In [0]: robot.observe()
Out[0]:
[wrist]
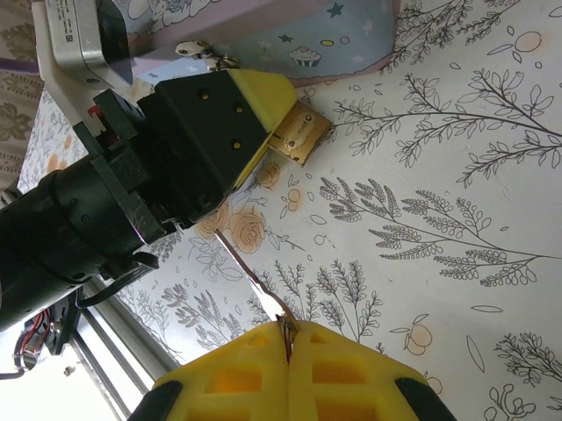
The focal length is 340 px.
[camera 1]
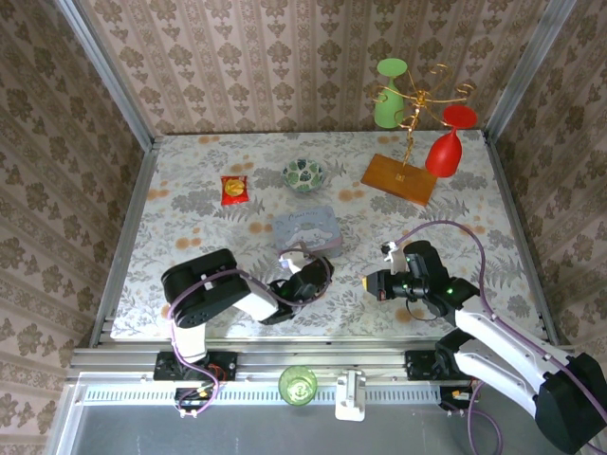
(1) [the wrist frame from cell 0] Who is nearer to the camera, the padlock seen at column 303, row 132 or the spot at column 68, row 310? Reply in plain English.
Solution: Of the padlock seen at column 303, row 132 and the spot at column 68, row 310, the one in front from the camera's view is the padlock seen at column 303, row 132.
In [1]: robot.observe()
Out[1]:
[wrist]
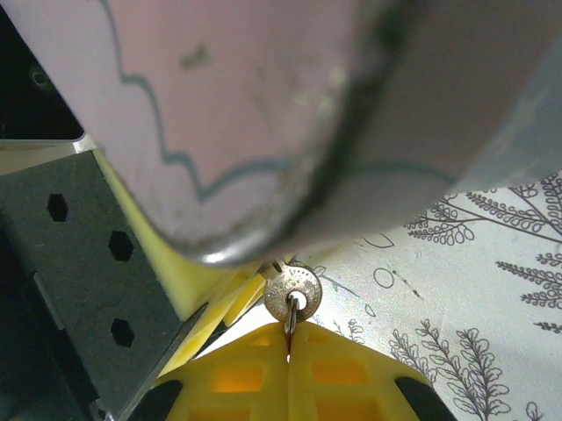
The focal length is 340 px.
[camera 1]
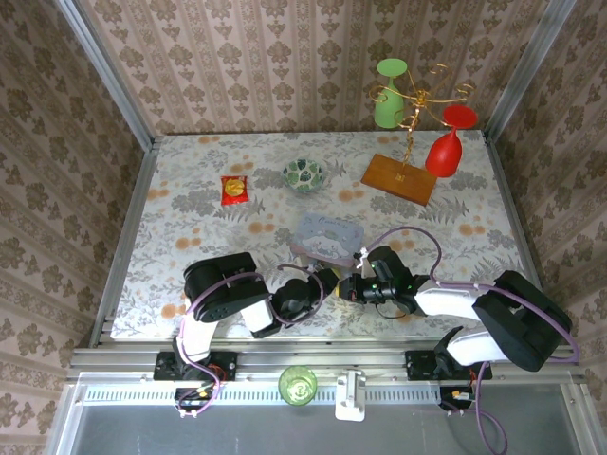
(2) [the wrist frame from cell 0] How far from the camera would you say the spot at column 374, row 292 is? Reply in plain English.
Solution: The spot at column 374, row 292 appears at a camera distance of 16.7 centimeters.
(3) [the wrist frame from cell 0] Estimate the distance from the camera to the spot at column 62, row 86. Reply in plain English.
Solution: Relative to the camera, the spot at column 62, row 86 sits at a depth of 15.5 centimeters.
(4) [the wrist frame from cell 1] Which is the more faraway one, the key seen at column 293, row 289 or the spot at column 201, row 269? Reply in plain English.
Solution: Seen from the camera, of the key seen at column 293, row 289 and the spot at column 201, row 269 the further one is the key seen at column 293, row 289.
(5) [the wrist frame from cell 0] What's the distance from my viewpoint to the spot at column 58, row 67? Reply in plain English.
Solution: The distance from the camera to the spot at column 58, row 67 is 15.7 centimeters.
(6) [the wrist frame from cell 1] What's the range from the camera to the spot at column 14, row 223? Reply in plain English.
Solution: From the lens, the spot at column 14, row 223 is about 7.1 centimeters away.
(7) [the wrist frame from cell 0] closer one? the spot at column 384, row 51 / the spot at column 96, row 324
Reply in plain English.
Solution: Of the spot at column 384, row 51 and the spot at column 96, row 324, nearest the camera position is the spot at column 384, row 51.
